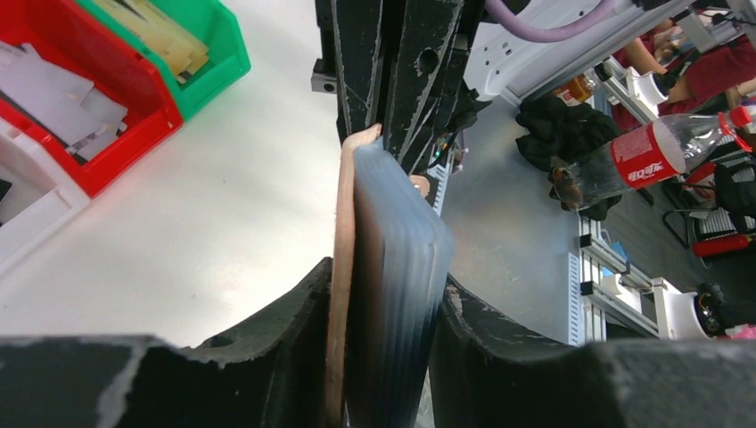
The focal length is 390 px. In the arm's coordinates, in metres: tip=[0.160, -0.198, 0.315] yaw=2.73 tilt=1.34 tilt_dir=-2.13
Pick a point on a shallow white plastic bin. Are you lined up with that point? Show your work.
Shallow white plastic bin: pixel (45, 198)
Spot straight below the gripper: (225, 338)
Error right in the picture ≈ -0.163 m
Error up in the picture ≈ 0.097 m
Picture right, in the arm's axes = (cos(yaw), sin(yaw)) = (cos(2.73), sin(2.73)) = (-0.916, 0.400)
Picture up, in the arm's axes = (-sin(yaw), cos(yaw)) = (-0.400, -0.916)
Move = error right * picture right + error up * picture up = -0.163 * (-0.916, 0.400) + 0.097 * (-0.400, -0.916) = (0.111, -0.154) m
New position = tip + move = (0.160, -0.198) + (0.111, -0.154) = (0.271, -0.352) m
Distance to move = sqrt(0.111^2 + (-0.154)^2) = 0.190 m
Lined up (within 0.02 m)? 0.190 >= 0.02, so no
